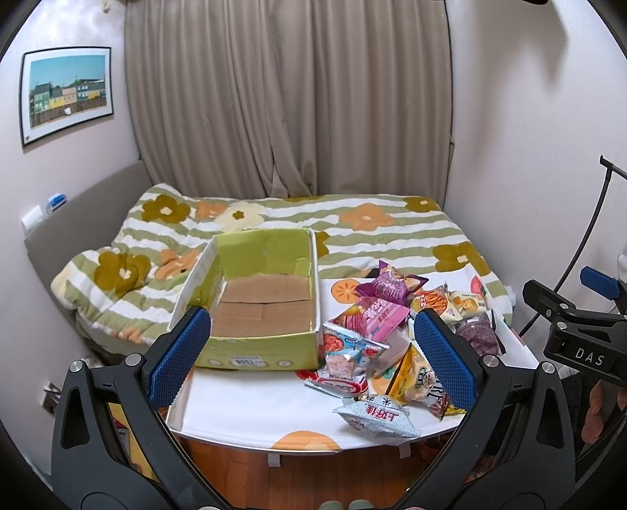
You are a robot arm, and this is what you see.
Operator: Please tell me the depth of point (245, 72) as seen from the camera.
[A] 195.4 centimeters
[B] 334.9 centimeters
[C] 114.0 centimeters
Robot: C
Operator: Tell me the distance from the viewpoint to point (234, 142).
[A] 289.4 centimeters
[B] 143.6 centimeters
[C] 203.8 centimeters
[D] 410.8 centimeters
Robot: B
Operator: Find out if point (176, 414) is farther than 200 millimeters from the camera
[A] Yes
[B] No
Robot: A
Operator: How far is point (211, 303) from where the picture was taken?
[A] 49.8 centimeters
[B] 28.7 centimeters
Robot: A
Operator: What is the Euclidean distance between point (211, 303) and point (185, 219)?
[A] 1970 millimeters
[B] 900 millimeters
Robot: B
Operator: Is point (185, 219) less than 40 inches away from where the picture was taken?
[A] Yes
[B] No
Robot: B
